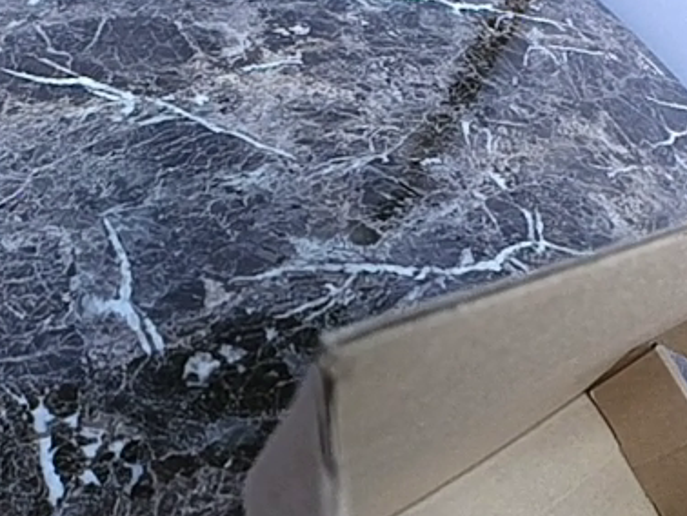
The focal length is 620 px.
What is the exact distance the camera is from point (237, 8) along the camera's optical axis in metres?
0.396

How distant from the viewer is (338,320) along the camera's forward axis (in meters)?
0.279

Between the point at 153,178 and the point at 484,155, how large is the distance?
207 millimetres

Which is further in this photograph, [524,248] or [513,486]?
[524,248]

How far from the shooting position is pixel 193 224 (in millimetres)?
282

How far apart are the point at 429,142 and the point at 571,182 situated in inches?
4.31

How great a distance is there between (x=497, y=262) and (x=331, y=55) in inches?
6.84

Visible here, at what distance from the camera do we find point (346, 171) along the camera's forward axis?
336mm

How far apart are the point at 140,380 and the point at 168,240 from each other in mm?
70

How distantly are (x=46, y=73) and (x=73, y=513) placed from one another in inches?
9.29

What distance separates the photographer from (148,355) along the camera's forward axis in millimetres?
238

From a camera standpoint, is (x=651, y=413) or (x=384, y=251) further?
(x=384, y=251)

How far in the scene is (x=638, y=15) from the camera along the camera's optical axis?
2.304ft

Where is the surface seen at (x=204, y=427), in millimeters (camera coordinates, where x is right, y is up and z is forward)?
(-53, -65, 229)

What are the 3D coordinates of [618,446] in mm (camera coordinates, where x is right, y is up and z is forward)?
(128, -83, 259)

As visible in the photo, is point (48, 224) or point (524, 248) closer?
point (48, 224)

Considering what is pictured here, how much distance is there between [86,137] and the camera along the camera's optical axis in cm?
29.1

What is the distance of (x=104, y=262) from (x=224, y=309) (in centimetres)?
5.6

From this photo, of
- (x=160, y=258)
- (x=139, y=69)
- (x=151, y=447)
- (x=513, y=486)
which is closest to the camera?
(x=151, y=447)

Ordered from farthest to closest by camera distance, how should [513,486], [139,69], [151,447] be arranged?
[139,69] → [513,486] → [151,447]

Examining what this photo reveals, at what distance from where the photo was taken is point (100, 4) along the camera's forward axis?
358mm

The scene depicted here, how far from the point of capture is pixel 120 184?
0.281m

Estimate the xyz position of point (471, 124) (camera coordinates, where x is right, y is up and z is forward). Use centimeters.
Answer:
(8.5, 8.8, 40.3)
